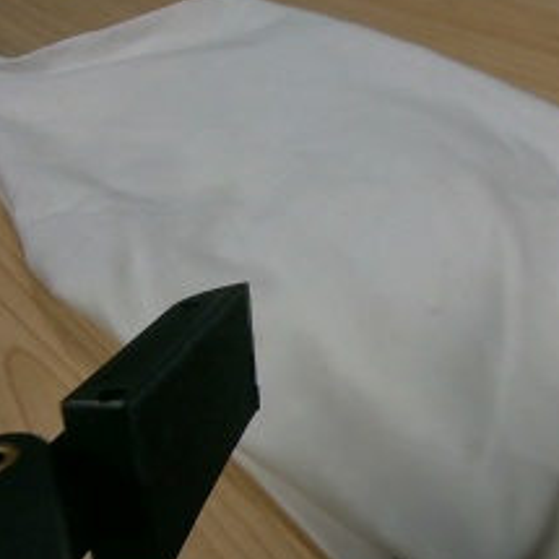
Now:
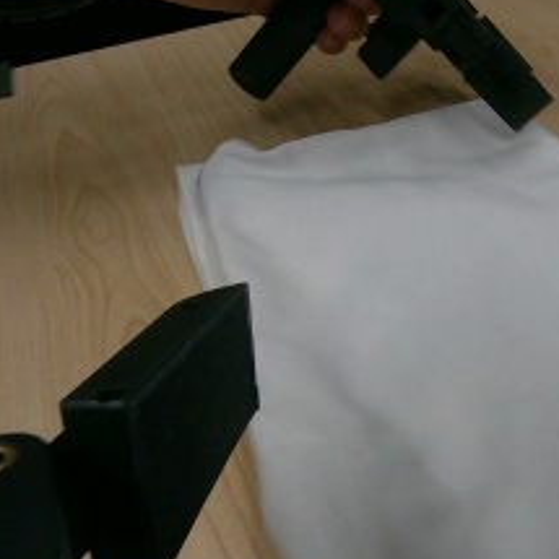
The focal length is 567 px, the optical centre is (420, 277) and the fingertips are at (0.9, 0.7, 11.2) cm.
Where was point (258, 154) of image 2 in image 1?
[11, 60]
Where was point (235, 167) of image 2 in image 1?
out of view
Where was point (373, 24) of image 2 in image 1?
out of view
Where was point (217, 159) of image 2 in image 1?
out of view
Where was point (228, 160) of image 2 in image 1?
out of view
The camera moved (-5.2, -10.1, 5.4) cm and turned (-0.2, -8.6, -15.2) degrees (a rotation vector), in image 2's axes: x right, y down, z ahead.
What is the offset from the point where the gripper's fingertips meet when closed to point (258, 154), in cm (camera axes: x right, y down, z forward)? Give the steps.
Match in image 1: (11, 60)
Lens distortion: small
Without the rotation = (11, 60) rotated by (0.2, 8.6, 15.2) degrees = (190, -6)
Parallax in y = -6 - 154 = -160 px
Pixels from centre = -6 - 277 = -283 px
Depth = (focal length * move down - pixels from centre * move ahead) / parallax = (567 * (-10.1) - (-283) * 5.4) / (-160) = (-5726.7 - (-1528.2)) / (-160) = -4198.5 / (-160) = 26.2 cm
Right of the camera = (x - centre x) * depth / focal length = (258 - 420) * 26.2 / 567 = -7.5 cm
Down from the camera = (y - centre y) * depth / focal length = (154 - 277) * 26.2 / 567 = -5.7 cm
Offset = (right, down, depth) - fingertips = (-7.5, -5.7, 26.2) - (0.9, 0.7, 11.2) = (-8.4, -6.4, 15.0) cm
Between the fingers? no
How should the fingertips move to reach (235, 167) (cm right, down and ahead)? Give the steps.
Match in image 1: out of view, so can't triangulate
Depth by eye ≈ 25.9 cm
Right of the camera = (x - centre x) * depth / focal length = (235 - 420) * 25.9 / 567 = -8.5 cm
Down from the camera = (y - centre y) * depth / focal length = (167 - 277) * 25.9 / 567 = -5.0 cm
Offset = (right, down, depth) - fingertips = (-8.5, -5.0, 25.9) - (0.9, 0.7, 11.2) = (-9.4, -5.7, 14.7) cm
Between the fingers? no
